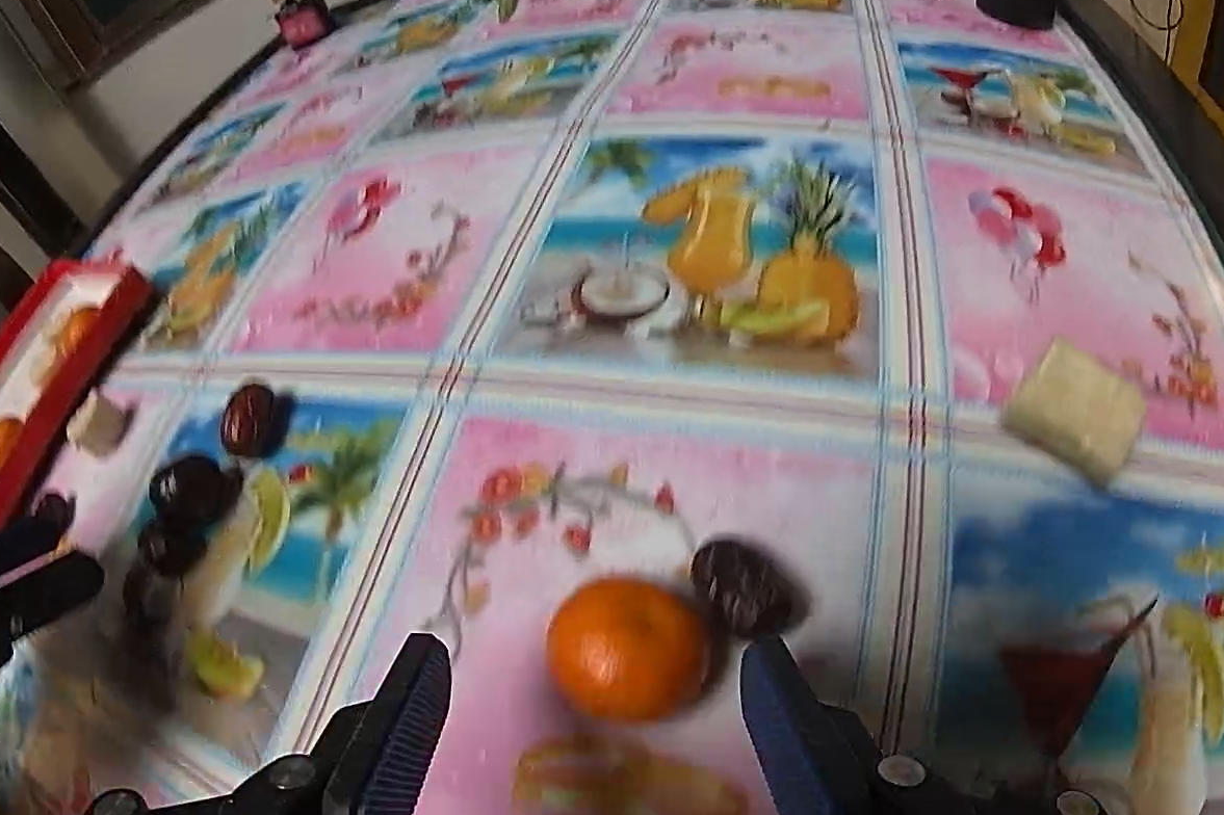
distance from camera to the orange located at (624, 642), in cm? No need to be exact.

13

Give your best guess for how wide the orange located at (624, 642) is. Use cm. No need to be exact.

3

